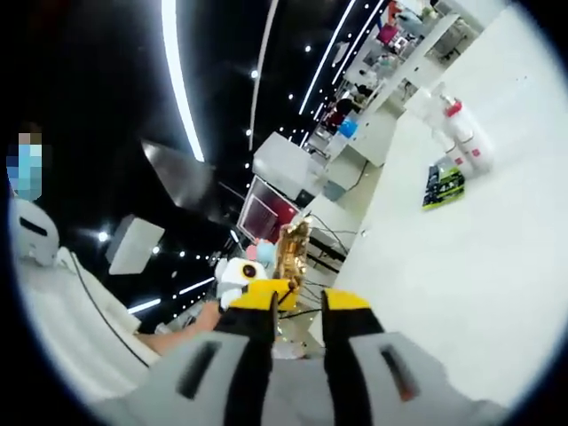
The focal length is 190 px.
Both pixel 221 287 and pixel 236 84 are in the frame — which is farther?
pixel 236 84

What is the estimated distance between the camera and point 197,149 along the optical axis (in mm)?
2382

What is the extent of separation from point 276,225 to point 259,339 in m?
0.719

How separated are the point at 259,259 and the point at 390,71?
5.022 meters

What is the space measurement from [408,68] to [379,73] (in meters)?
2.932

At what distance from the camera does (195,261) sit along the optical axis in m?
4.861

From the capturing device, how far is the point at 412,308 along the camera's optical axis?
227 millimetres

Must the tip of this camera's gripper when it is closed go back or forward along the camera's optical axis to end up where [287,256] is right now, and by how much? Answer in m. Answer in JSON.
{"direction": "forward", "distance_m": 0.033}

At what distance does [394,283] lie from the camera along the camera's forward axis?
30.8 cm

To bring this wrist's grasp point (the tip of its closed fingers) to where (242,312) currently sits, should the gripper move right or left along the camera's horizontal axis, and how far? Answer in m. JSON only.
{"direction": "left", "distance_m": 0.039}

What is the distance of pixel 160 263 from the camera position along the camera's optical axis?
3233 millimetres

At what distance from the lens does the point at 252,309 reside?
0.277 feet

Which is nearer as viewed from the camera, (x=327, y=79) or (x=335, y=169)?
(x=335, y=169)

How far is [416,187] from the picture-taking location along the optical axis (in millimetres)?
421

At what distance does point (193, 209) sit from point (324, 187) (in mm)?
3807

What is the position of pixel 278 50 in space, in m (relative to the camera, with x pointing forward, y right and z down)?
(2.603, -0.365, -3.027)

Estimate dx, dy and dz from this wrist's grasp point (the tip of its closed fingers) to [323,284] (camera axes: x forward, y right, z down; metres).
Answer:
(1.685, 0.263, 0.747)

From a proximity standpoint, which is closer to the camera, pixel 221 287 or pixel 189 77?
pixel 221 287

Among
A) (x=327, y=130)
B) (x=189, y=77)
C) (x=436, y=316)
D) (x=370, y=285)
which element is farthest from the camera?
(x=327, y=130)

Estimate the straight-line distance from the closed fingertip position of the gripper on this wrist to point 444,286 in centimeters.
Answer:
22.7

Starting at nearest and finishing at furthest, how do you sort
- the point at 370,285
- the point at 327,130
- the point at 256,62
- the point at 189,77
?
the point at 370,285 → the point at 189,77 → the point at 256,62 → the point at 327,130

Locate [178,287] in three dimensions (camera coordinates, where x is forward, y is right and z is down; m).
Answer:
(4.391, -3.574, 2.429)

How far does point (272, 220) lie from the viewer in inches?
30.49

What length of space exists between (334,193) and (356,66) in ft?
12.763

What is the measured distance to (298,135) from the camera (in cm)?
546.0

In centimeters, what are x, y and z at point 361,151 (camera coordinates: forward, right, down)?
(287.7, 107.5, -94.1)

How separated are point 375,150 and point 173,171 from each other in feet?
9.440
